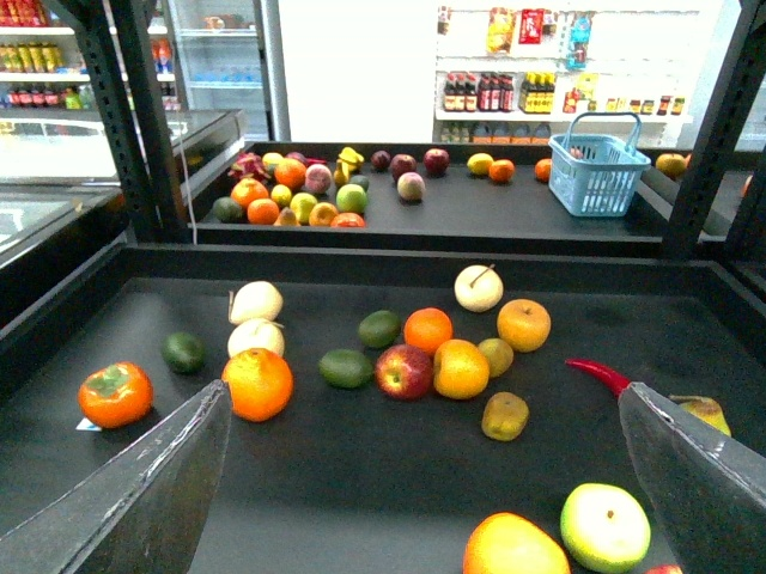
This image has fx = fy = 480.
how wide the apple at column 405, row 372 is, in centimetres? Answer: I'd put it at 8.3 centimetres.
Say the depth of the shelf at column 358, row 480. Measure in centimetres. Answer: Close to 58.4 centimetres.
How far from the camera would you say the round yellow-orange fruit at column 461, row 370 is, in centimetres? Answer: Close to 67.6 centimetres.
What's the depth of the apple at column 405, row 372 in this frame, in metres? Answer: The camera is 0.675 metres from the apple at column 405, row 372.
